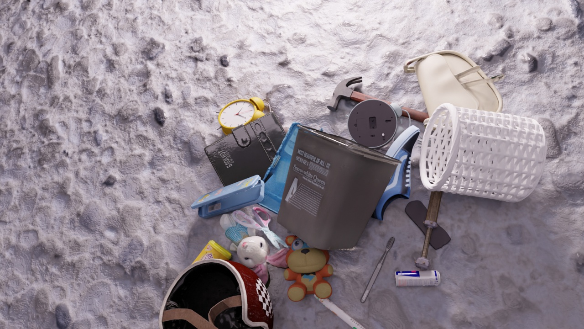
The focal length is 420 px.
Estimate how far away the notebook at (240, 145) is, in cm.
109.2
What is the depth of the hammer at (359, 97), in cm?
109.3
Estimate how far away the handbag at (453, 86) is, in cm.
101.0
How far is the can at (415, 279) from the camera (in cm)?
92.2
